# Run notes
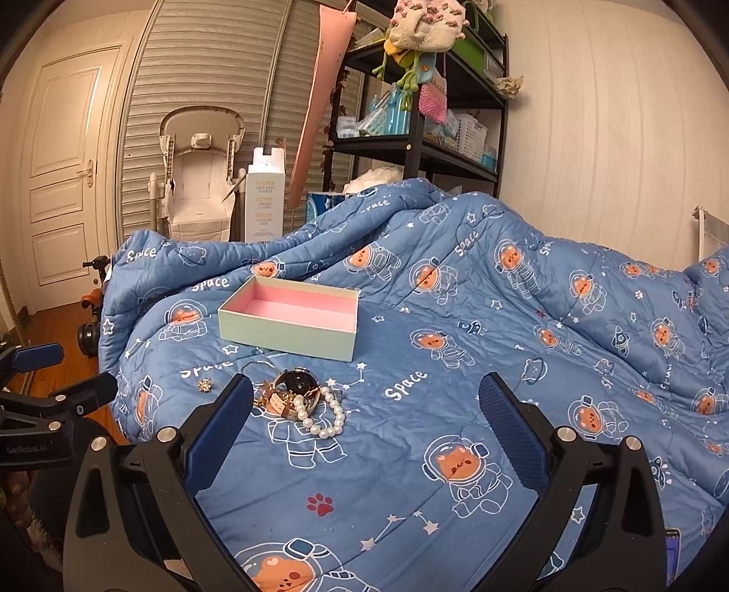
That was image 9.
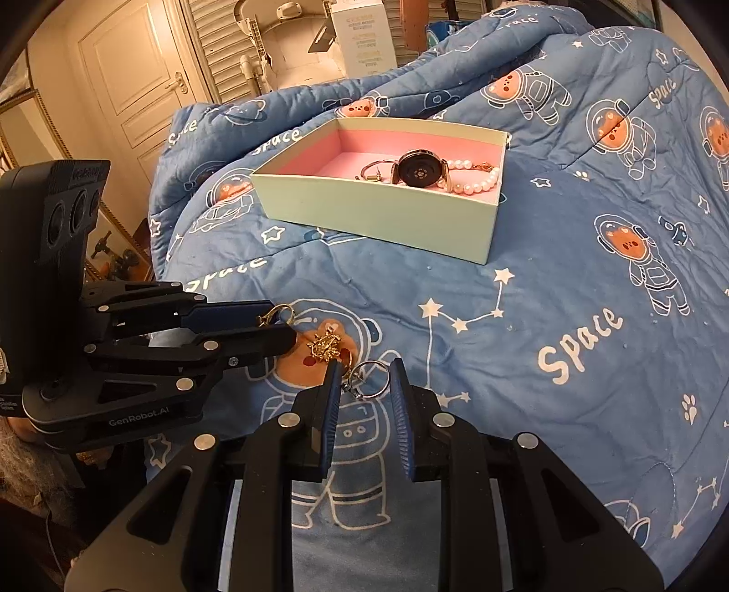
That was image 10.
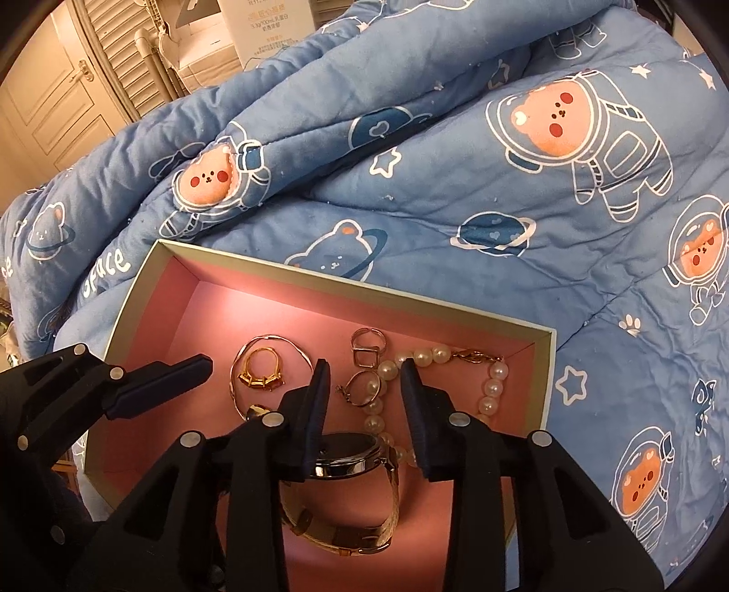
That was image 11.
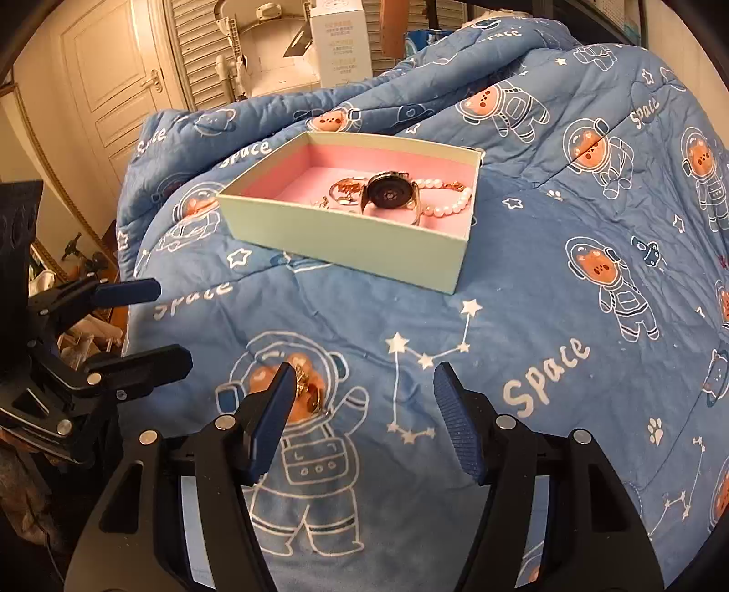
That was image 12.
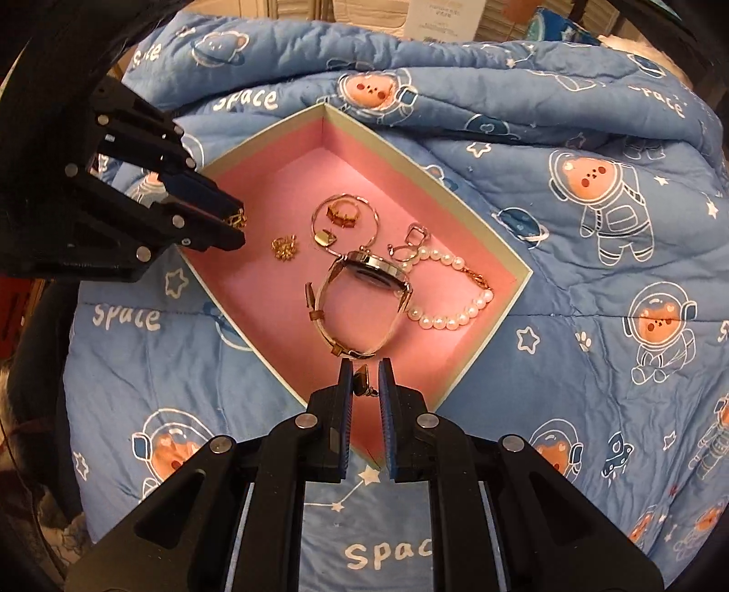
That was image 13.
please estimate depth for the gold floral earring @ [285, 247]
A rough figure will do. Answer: Roughly 0.19 meters.
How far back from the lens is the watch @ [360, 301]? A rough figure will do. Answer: Roughly 0.19 meters.
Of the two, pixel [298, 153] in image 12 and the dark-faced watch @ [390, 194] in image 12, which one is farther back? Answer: Pixel [298, 153] in image 12.
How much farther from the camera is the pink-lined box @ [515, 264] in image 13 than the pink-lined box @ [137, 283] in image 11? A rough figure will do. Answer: 0.05 meters.
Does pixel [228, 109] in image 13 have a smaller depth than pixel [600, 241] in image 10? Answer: No.
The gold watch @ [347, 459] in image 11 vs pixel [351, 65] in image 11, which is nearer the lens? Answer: The gold watch @ [347, 459] in image 11.
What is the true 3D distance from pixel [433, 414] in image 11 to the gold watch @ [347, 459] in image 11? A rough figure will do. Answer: Roughly 0.04 meters.
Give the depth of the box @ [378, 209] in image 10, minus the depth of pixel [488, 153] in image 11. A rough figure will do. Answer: 0.06 meters.
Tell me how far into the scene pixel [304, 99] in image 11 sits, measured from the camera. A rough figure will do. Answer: Roughly 0.12 meters.
